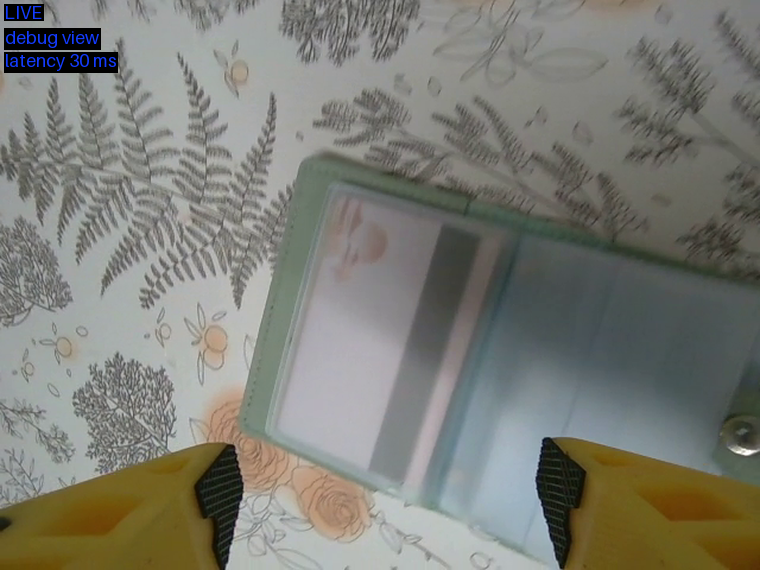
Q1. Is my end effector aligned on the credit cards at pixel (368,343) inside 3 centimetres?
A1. Yes

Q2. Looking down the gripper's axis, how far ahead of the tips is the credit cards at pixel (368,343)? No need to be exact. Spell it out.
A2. Six centimetres

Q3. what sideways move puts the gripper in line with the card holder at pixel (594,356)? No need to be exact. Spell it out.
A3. Six centimetres to the right

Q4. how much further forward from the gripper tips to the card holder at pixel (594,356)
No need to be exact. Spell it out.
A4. Four centimetres

